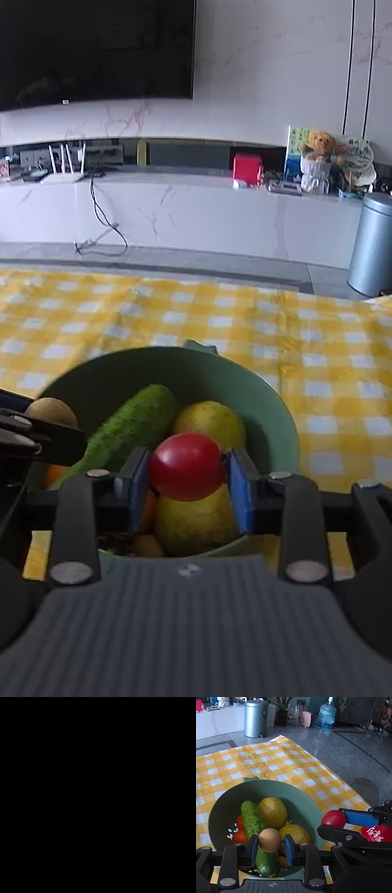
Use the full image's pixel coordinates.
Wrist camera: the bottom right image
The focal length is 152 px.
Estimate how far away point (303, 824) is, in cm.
29.9
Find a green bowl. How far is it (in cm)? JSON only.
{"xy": [223, 808], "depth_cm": 26.9}
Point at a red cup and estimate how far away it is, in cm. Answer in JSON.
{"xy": [379, 834], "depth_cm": 26.8}
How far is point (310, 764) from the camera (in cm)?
51.3
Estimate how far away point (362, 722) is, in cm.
251.7
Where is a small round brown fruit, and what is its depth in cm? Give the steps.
Location: (269, 840)
Opposite edges: (268, 828), (271, 852)
Size in the image = √((271 - 268)² + (852 - 828)²) = 24 px
Actual size ≈ 2.4 cm
Distance = focal length × actual size / size in the image = 152 × 2.4 / 24 = 15.2 cm
